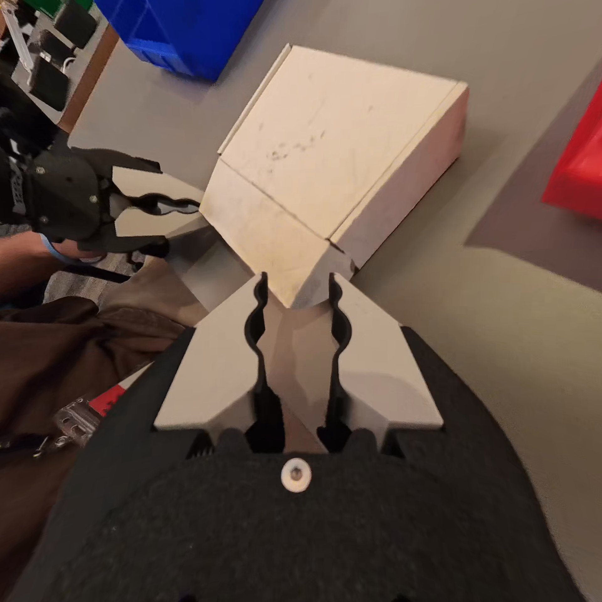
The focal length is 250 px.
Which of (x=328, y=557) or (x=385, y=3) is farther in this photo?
(x=385, y=3)

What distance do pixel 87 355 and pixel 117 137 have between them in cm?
42.0

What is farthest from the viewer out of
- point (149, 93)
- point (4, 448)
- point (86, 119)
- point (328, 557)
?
point (86, 119)

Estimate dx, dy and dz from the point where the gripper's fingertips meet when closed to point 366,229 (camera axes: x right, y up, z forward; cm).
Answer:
(4.2, 3.0, 0.7)

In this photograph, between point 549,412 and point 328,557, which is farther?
point 549,412

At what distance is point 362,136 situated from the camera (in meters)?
0.150

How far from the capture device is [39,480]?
21.3 cm

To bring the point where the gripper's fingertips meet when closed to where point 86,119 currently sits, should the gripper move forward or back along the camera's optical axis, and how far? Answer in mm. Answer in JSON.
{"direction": "forward", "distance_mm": 431}

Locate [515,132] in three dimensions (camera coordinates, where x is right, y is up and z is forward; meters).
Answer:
(0.138, 0.108, 0.162)

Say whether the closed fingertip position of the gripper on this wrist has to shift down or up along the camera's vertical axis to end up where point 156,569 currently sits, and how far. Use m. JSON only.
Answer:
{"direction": "down", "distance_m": 0.056}

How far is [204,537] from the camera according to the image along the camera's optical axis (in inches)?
1.65

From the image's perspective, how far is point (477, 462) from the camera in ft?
0.181

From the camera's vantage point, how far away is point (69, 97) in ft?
2.035

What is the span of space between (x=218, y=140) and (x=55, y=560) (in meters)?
0.373

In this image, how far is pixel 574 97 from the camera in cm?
15.1

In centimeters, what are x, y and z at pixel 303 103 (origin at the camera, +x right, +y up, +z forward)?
(0.2, 13.9, 17.8)

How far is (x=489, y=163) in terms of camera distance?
0.542 feet

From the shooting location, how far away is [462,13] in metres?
0.196

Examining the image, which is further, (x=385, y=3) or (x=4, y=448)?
(x=385, y=3)

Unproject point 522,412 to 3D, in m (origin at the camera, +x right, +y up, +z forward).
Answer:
(0.116, -0.059, 0.133)

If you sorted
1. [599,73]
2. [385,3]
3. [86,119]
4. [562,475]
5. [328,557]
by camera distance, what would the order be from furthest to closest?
1. [86,119]
2. [385,3]
3. [599,73]
4. [562,475]
5. [328,557]

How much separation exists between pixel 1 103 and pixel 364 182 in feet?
5.896

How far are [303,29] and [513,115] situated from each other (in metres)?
0.258

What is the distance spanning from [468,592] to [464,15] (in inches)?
12.72

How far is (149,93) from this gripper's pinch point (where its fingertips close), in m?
0.530

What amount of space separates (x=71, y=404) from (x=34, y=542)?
0.108 metres

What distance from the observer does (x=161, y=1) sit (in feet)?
0.874
